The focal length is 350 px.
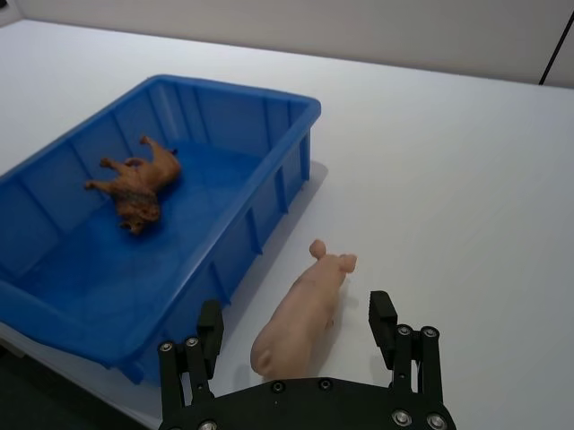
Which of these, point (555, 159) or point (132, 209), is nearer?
point (132, 209)

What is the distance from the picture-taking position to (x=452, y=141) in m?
0.35

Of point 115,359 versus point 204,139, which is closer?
point 115,359

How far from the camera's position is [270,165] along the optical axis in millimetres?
236

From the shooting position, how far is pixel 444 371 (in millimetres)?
204

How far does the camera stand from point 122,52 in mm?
568

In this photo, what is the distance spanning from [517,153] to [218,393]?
0.34m

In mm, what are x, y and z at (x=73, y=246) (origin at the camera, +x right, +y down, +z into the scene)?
(-173, 26, 286)

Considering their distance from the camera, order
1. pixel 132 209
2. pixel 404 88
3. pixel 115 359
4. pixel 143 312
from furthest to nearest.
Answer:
pixel 404 88
pixel 132 209
pixel 143 312
pixel 115 359

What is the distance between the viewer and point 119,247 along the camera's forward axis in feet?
0.93

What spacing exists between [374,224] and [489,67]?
307mm

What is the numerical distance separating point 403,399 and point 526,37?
463mm

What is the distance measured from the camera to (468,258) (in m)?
0.26

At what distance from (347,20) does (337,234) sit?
0.34m

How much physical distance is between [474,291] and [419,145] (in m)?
0.17

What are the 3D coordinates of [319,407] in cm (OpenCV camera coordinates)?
(1.0, 5.7, 10.4)

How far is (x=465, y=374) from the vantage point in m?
0.20

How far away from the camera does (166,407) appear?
4.78 inches

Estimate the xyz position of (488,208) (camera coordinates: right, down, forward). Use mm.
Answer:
(167, -6, 289)

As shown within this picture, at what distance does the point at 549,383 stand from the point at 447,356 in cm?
5.4

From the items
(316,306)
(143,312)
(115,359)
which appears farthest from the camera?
(143,312)

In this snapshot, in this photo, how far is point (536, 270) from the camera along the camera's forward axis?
24.5 centimetres

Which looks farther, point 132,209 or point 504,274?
point 132,209
